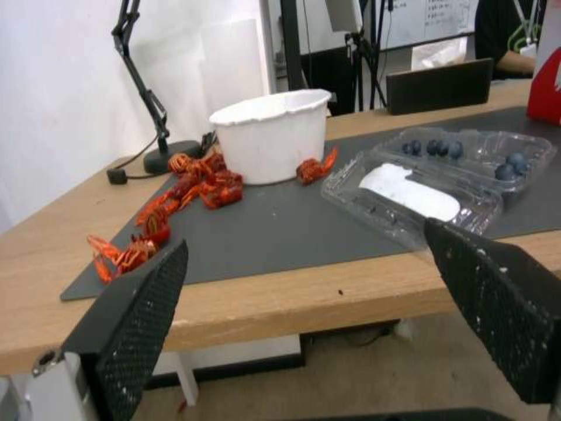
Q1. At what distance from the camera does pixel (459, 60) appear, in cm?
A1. 70 centimeters.

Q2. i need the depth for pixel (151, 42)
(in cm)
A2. 79 centimeters.

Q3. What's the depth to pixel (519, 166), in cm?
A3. 32 centimeters.

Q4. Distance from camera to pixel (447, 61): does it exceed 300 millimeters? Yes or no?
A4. Yes.

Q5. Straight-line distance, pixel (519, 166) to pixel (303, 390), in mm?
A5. 995 millimeters.

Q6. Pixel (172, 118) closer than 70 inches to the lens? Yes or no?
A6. Yes.

